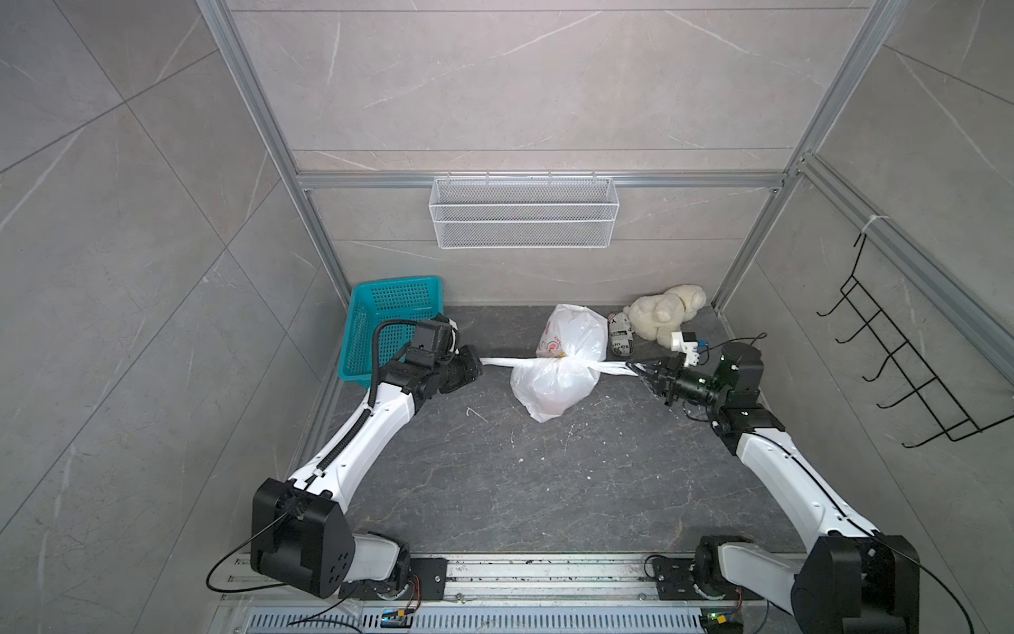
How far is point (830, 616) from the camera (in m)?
0.400
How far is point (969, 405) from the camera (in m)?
0.587
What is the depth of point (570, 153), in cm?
89.6
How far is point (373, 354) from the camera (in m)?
0.601
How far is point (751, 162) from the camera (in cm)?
92.0
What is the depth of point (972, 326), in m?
0.557
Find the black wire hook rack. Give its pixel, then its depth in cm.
(923, 383), 63.8 cm
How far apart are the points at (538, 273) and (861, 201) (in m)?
0.743
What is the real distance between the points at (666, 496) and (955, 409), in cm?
49.8
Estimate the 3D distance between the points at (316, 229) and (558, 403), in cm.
77.8
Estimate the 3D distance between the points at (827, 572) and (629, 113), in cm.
85.4
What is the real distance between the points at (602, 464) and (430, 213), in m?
0.705
